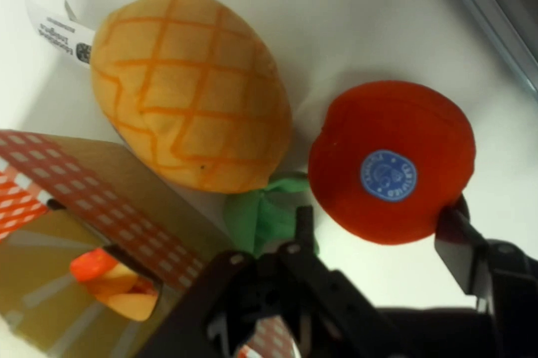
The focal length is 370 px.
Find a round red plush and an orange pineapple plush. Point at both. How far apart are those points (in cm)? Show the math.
Round red plush: at (393, 164), depth ≈ 15.7 cm
Orange pineapple plush: at (189, 94), depth ≈ 14.7 cm
Difference across the image ≈ 8.9 cm
Depth difference = 15.7 − 14.7 = 1.0 cm
Total distance = √(difference across the image² + depth difference²) = √(8.9² + 1.0²) = 9.0 cm
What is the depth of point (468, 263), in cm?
13.3
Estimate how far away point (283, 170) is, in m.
0.230
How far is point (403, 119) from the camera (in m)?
0.153
